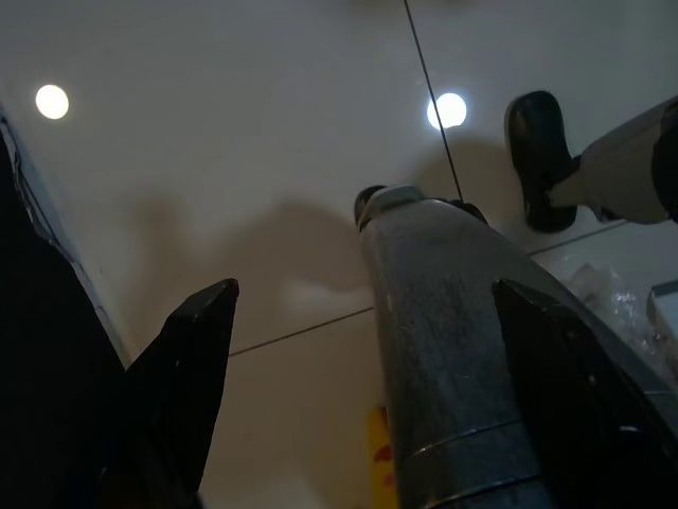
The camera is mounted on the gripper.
### Say the depth of the spot at 236,132. Round it.
The z-distance from the camera to the spot at 236,132 is 54 cm.

### Quick one: depth of the spot at 459,172? Round it.
From the lens, the spot at 459,172 is about 56 cm away.

### Between the spot at 324,139 and the spot at 420,457, which is nearer the lens?
The nearer to the camera, of the spot at 420,457 and the spot at 324,139, is the spot at 420,457.

### Can you tell if the grey metal bottle located at 445,350 is more than 6.9 cm away from the camera?
yes

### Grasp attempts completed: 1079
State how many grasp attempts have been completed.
1079 grasp attempts have been completed.

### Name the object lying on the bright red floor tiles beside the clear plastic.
The floor tiles are pale, not red.

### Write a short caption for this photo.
Grey cylindrical object above a dim tiled floor

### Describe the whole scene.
A dim view looks down on a pale, glossy tiled floor with two bright round reflections. A large grey cylindrical object sits between dark gripper fingers, with a bit of yellow showing beside it. A grey object with a black end is at the right, near some crumpled clear plastic, and a dark area fills the left edge.

